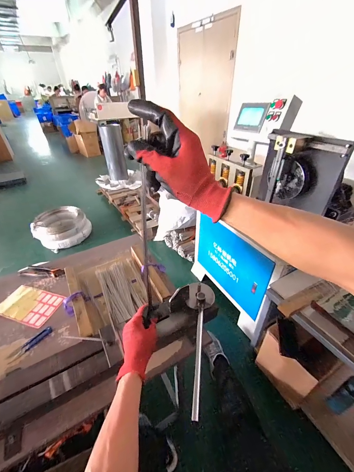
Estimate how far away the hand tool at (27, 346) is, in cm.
60.4
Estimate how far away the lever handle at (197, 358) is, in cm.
46.8
